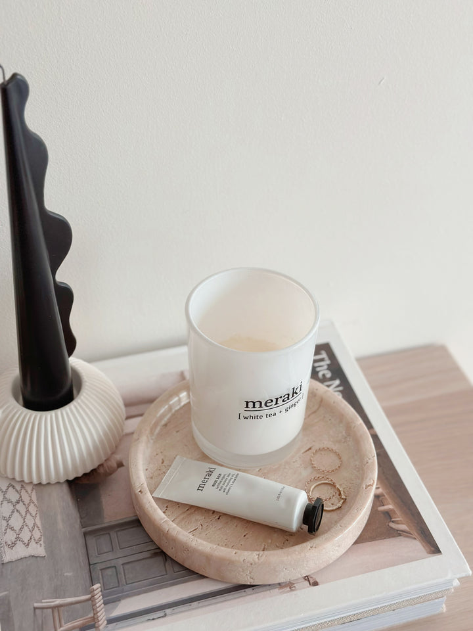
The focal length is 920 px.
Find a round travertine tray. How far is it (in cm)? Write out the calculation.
Position in the image: (240, 535)
Edges: (133, 499), (374, 488)
Span in pixels = √((374 − 133)² + (499 − 488)²) = 241 px
Real span ≈ 15.3 cm
Distance = focal length × real span / span in pixels = 920 × 15.3 / 241 = 58.4 cm
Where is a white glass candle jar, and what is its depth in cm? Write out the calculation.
Position in the image: (249, 364)
Edges: (245, 467), (255, 269)
Span in pixels = √((255 − 245)² + (467 − 269)²) = 198 px
Real span ≈ 12.7 cm
Distance = focal length × real span / span in pixels = 920 × 12.7 / 198 = 59.0 cm
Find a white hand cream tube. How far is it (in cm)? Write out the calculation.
Position in the image: (239, 495)
Edges: (164, 476), (320, 516)
Span in pixels = √((320 − 164)² + (516 − 476)²) = 161 px
Real span ≈ 10.1 cm
Distance = focal length × real span / span in pixels = 920 × 10.1 / 161 = 57.7 cm
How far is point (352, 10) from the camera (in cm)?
59.1
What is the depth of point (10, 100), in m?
0.480
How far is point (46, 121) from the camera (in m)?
0.583
